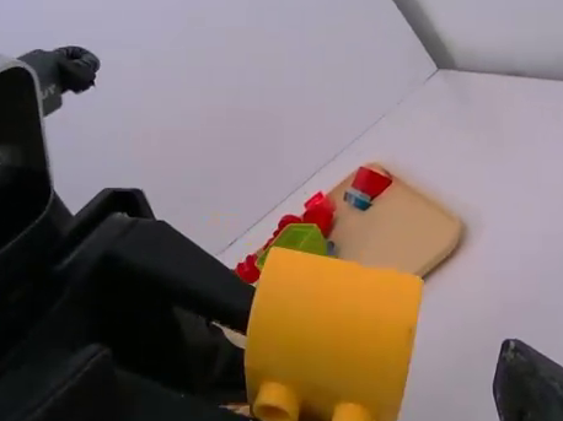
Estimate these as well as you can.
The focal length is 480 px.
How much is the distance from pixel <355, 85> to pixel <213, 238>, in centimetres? 32.8 centimetres
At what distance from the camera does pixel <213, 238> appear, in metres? 0.766 metres
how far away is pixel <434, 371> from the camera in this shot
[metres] 0.332 metres
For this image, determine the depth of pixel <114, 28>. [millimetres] 649 millimetres
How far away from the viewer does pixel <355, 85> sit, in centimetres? 74.3 centimetres
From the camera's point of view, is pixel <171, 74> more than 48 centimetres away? yep
